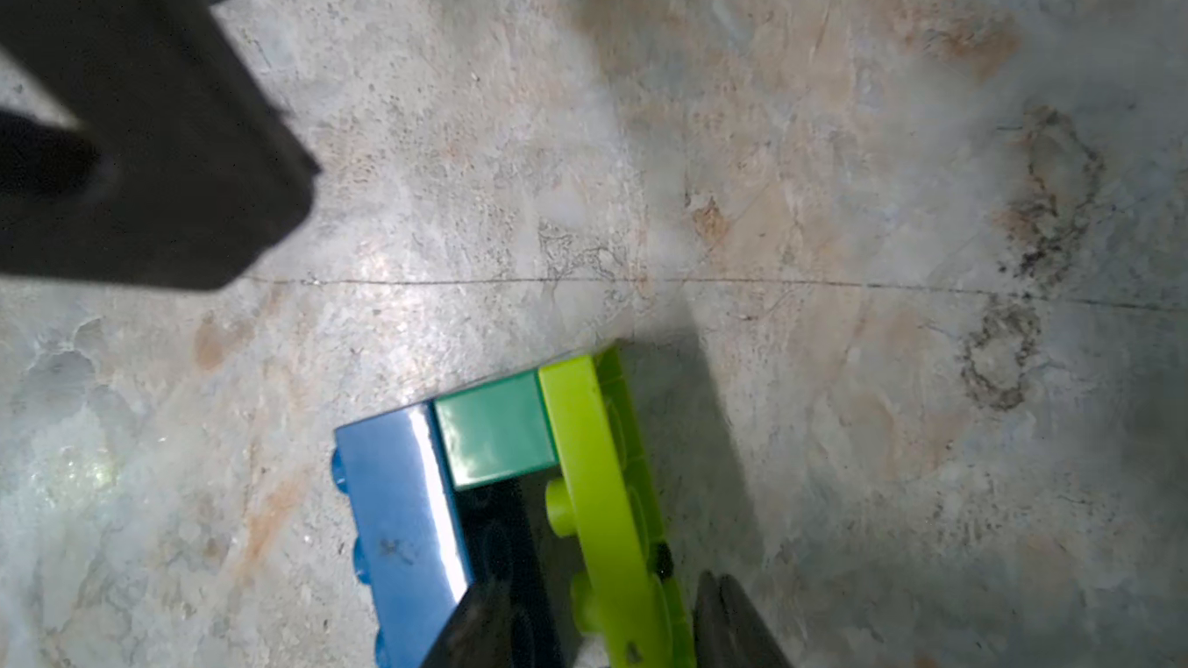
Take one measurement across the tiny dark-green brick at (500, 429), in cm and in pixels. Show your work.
Physical size ≈ 2.0 cm
Endpoints: (442, 444), (549, 417)
Size in the image = sqrt((549 - 442)^2 + (444 - 417)^2) = 110 px
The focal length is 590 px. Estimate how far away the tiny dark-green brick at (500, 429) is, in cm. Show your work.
Distance from the camera = focal length * physical size / size in the image = 590 * 2.0 / 110 = 10.7 cm
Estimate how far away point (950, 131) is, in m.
0.114
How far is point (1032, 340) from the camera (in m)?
0.111
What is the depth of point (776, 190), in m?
0.119
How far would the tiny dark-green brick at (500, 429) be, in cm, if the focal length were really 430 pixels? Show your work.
Distance from the camera = focal length * physical size / size in the image = 430 * 2.0 / 110 = 7.8 cm
